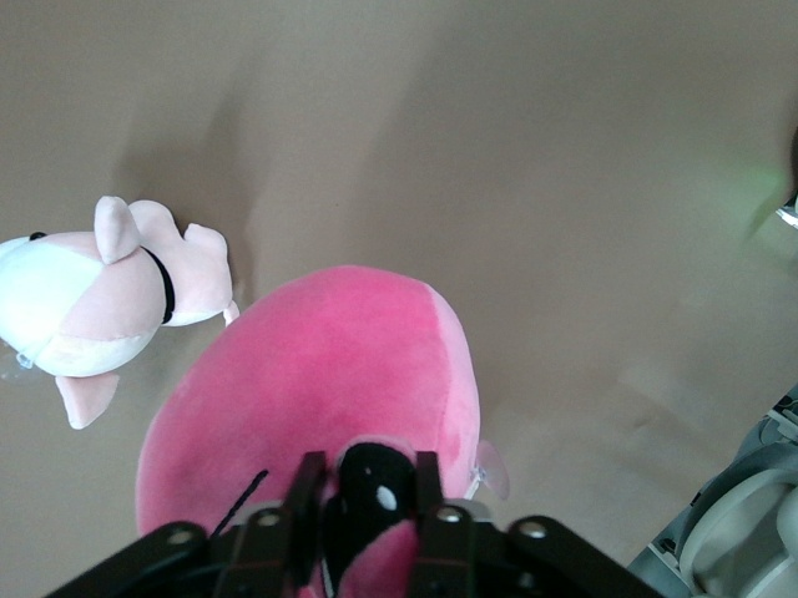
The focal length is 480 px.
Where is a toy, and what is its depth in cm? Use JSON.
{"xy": [87, 298], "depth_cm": 31.2}
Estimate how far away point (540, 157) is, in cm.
46.8
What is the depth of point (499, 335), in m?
0.543
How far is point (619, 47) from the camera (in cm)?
43.6
